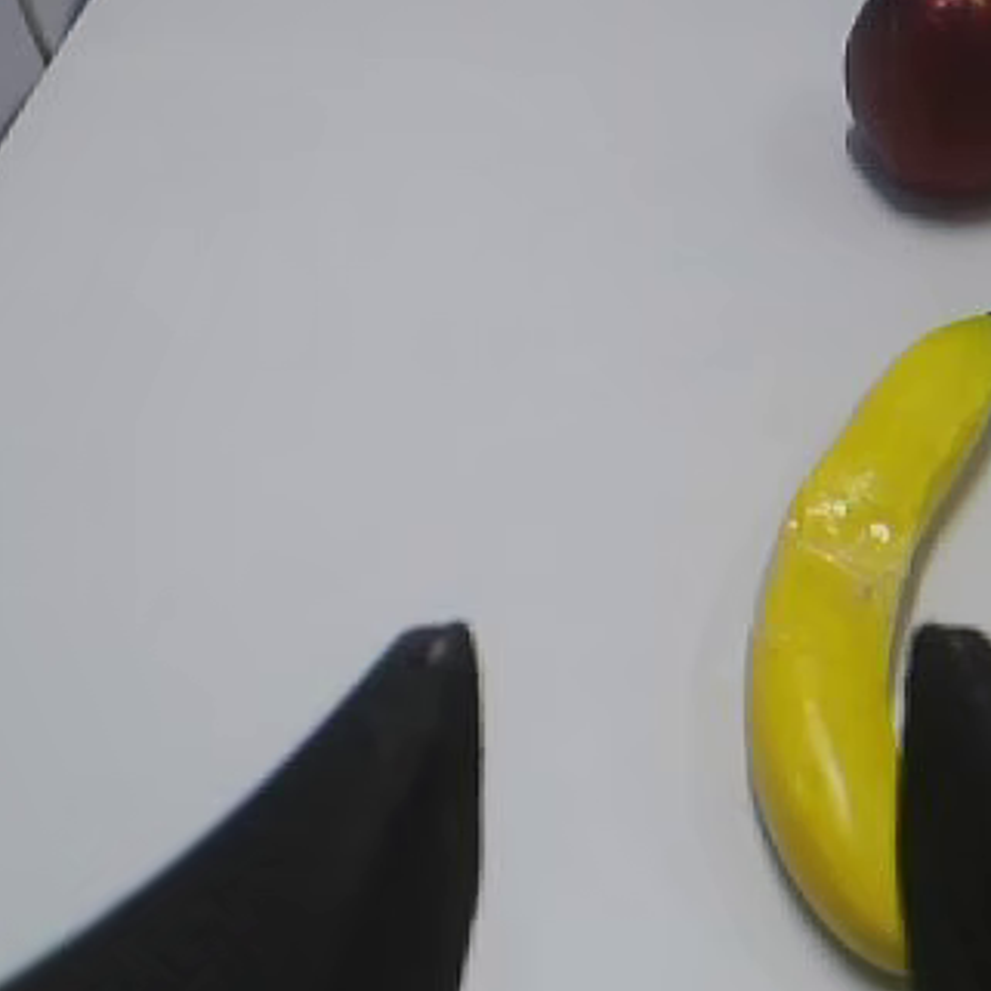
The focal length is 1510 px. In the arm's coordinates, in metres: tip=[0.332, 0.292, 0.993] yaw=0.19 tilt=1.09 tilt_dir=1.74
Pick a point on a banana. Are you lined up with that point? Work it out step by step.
Banana: at (856, 622)
Spot straight below the gripper: below the image
Gap right in the image ≈ 0.055 m
Gap up in the image ≈ 0.141 m
Image right, in the arm's axes = (cos(yaw), sin(yaw)) = (cos(0.19), sin(0.19)) = (0.982, 0.189)
Image up, in the arm's axes = (-sin(yaw), cos(yaw)) = (-0.189, 0.982)
Move = gap right * image right + gap up * image up = 0.055 * (0.982, 0.189) + 0.141 * (-0.189, 0.982) = (0.027, 0.149) m
New position = tip + move = (0.332, 0.292) + (0.027, 0.149) = (0.359, 0.441) m
Length of the move = sqrt(0.027^2 + 0.149^2) = 0.151 m
Lined up (within 0.02 m)? 0.151 >= 0.02, so no
